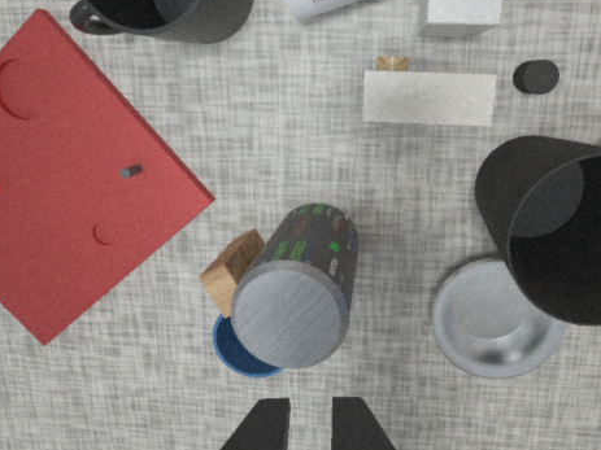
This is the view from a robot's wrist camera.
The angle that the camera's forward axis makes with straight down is 21°.
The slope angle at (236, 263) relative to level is 90°.
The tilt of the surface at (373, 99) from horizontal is 0°.
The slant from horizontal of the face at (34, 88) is 0°.
